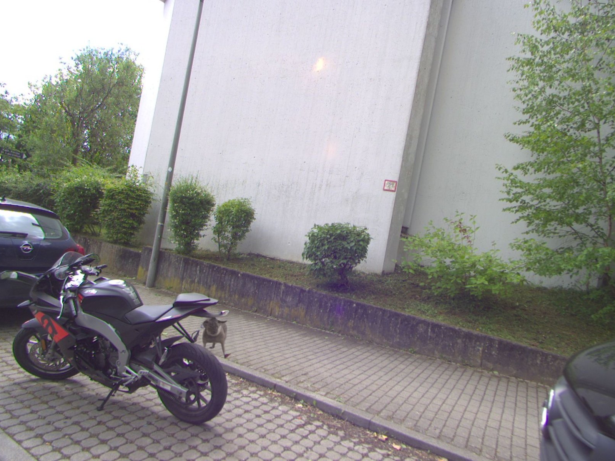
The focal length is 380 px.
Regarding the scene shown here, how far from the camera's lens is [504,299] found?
6491mm

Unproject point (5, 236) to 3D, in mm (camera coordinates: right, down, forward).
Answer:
(-3374, 71, 4346)

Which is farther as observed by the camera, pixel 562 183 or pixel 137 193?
pixel 137 193

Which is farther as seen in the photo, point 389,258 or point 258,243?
point 258,243

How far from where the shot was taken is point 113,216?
362 inches

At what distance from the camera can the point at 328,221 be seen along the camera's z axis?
26.4 ft

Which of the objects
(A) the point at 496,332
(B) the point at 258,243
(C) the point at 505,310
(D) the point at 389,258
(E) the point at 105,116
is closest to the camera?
(A) the point at 496,332

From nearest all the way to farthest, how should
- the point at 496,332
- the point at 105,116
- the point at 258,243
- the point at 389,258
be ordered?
1. the point at 496,332
2. the point at 389,258
3. the point at 258,243
4. the point at 105,116

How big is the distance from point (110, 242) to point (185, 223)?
9.50 feet

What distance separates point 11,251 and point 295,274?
14.3ft

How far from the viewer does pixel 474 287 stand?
21.8 ft

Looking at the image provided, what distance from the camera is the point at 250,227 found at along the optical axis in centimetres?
842

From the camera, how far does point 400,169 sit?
7.45 metres

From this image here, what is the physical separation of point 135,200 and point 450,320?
7496 mm

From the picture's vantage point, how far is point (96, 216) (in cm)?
973

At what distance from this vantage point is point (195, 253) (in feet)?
27.4

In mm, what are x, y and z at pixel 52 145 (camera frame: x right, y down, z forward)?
(-10066, -3213, 15391)

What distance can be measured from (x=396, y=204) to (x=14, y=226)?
6.10m

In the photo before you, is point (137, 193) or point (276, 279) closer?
point (276, 279)

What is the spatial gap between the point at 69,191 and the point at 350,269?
7.45 meters

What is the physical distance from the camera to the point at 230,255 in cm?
814

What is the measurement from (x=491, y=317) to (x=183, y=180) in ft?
25.3

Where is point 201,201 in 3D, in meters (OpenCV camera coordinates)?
(-2.17, -0.57, 7.87)
